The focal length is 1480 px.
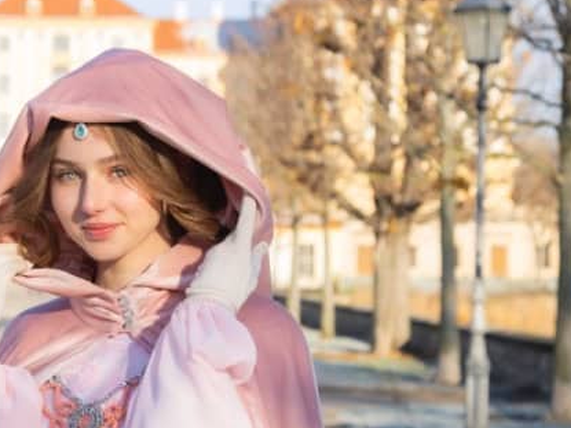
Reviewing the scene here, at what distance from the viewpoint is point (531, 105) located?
30.4m

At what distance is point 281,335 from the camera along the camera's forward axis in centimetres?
280

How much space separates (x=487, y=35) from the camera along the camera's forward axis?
1533cm

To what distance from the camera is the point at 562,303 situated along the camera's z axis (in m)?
16.2

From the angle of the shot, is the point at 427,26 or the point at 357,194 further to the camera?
the point at 357,194

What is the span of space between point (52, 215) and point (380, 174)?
2248 centimetres

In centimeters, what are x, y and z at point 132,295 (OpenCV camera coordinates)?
(-31, 16, 295)

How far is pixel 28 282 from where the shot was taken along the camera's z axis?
9.68 ft

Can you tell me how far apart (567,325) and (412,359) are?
1053 centimetres

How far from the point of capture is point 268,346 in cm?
277

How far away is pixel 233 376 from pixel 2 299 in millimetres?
493

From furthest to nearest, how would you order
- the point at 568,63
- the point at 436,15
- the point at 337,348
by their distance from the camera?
1. the point at 337,348
2. the point at 436,15
3. the point at 568,63

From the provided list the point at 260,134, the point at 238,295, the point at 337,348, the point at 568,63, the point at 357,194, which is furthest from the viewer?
the point at 357,194

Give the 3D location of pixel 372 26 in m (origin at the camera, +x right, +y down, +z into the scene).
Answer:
(1.37, -2.98, 23.85)

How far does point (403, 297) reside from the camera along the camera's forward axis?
2819 centimetres

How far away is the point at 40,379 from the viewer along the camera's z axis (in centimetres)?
293

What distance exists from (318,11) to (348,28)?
4.42ft

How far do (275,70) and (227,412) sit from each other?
32.1m

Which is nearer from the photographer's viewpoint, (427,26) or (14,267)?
(14,267)

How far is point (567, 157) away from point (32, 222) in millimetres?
13719

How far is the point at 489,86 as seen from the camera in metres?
17.0

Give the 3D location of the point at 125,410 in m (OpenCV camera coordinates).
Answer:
(-0.31, 0.38, 2.83)

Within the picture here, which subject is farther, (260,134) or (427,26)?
(260,134)
